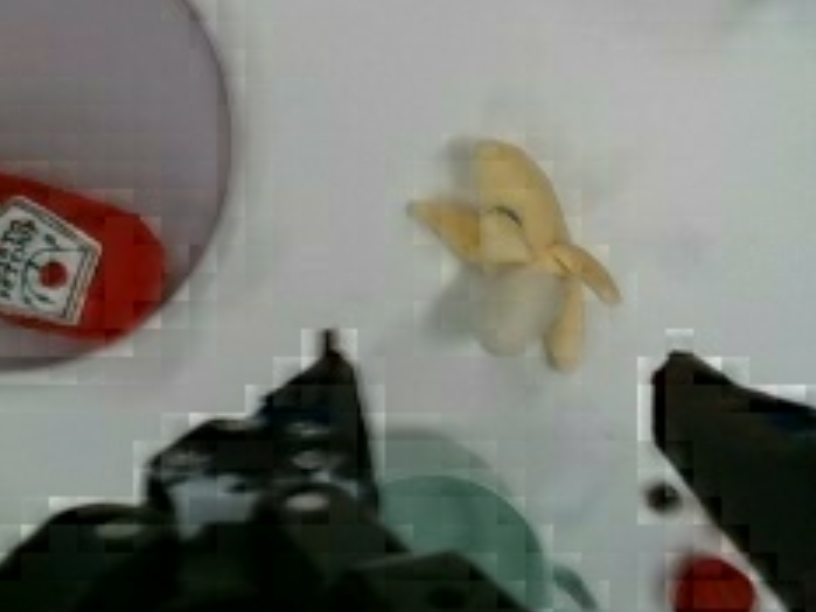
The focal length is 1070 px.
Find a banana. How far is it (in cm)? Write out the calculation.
Position in the image: (513, 250)
Opposite edges: (467, 290), (566, 225)
Size in pixels = √((566 − 467)² + (290 − 225)²) = 118 px
Real size ≈ 6.2 cm
Depth = focal length × real size / size in pixels = 1070 × 6.2 / 118 = 56.2 cm
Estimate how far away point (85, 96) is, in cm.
55.9
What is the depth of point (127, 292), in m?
0.515
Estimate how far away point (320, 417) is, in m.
0.137
